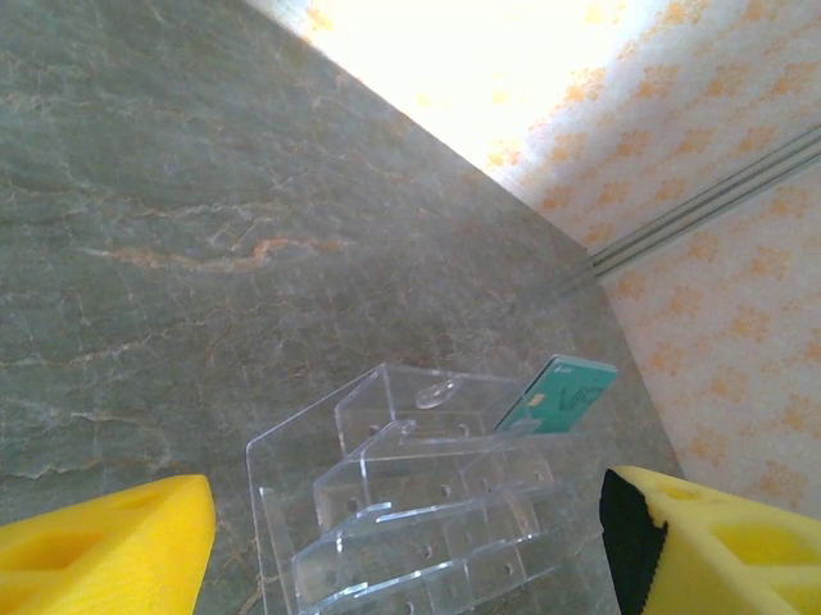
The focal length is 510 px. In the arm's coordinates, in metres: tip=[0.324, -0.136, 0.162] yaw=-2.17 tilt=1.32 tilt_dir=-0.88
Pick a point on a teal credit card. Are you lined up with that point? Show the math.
Teal credit card: at (558, 395)
Spot straight below the gripper: below the picture
Offset right in the picture ≈ 0.157 m
Offset up in the picture ≈ 0.114 m
Picture right, in the arm's axes = (cos(yaw), sin(yaw)) = (cos(-2.17), sin(-2.17)) = (-0.564, -0.826)
Picture up, in the arm's axes = (-sin(yaw), cos(yaw)) = (0.826, -0.564)
Move = offset right · picture right + offset up · picture up = 0.157 · (-0.564, -0.826) + 0.114 · (0.826, -0.564) = (0.006, -0.194) m
Goal = tip + move = (0.324, -0.136) + (0.006, -0.194) = (0.330, -0.330) m
Length of the move = √(0.006² + (-0.194)²) = 0.194 m
Lined up (within 0.02 m)? 0.194 ≥ 0.02, so no
